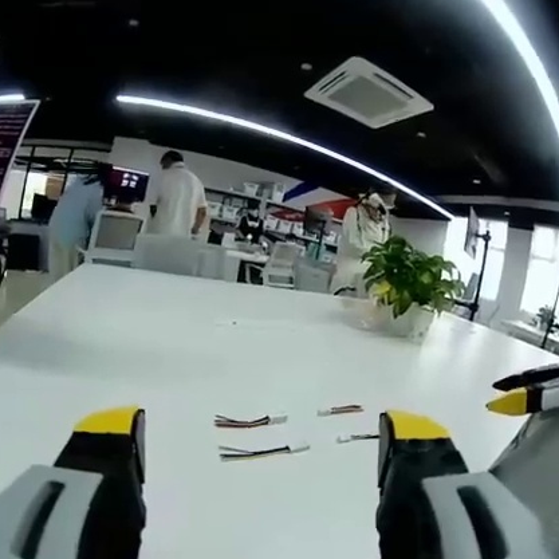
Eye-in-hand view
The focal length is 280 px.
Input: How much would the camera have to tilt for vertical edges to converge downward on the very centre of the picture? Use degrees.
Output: ~83 deg
